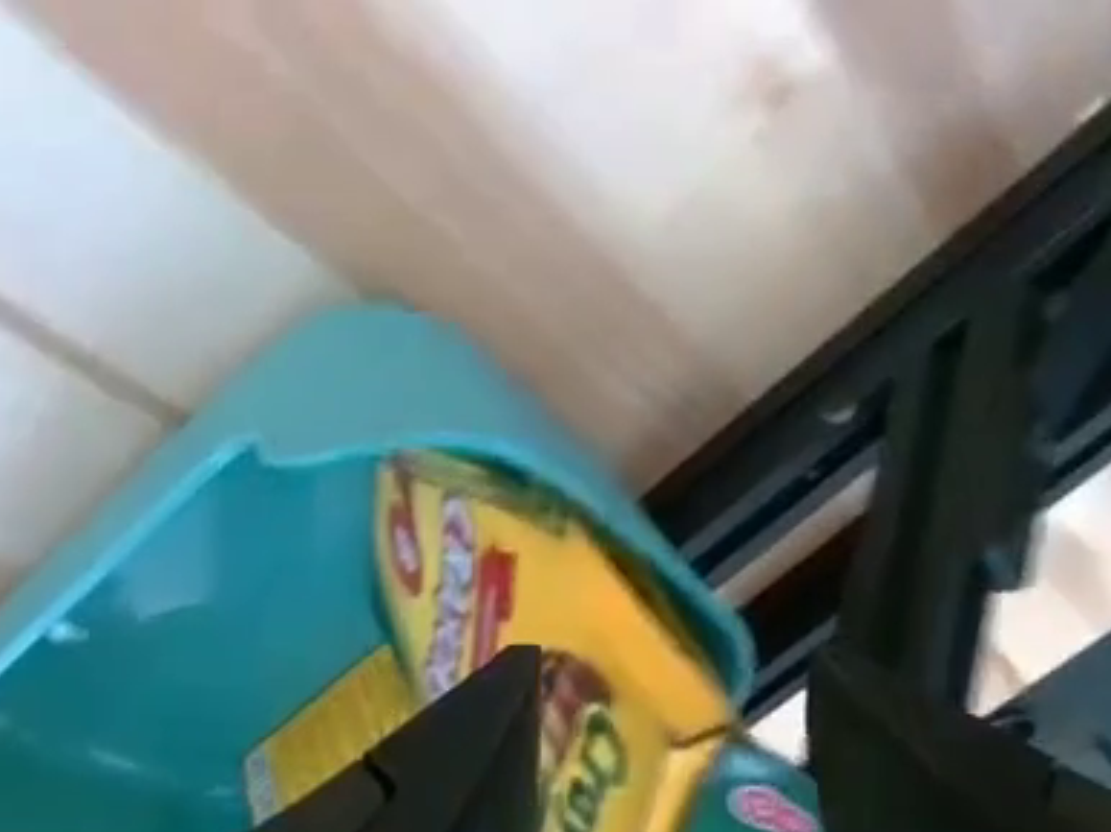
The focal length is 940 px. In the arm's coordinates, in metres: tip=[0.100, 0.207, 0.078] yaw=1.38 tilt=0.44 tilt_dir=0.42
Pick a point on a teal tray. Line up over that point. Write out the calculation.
Teal tray: pixel (159, 663)
Spot straight below the gripper: (592, 486)
Offset right in the image ≈ -0.084 m
Offset up in the image ≈ -0.074 m
Image right, in the arm's axes = (cos(yaw), sin(yaw)) = (cos(1.38), sin(1.38)) = (0.190, 0.982)
Image up, in the arm's axes = (-sin(yaw), cos(yaw)) = (-0.982, 0.190)
Move = offset right × image right + offset up × image up = -0.084 × (0.190, 0.982) + (-0.074) × (-0.982, 0.190) = (0.057, -0.097) m
Goal = tip + move = (0.100, 0.207) + (0.057, -0.097) = (0.157, 0.110) m
Length of the move = √(0.057² + (-0.097)²) = 0.113 m
Lined up before the move (within 0.02 m)? 0.113 ≥ 0.02, so no
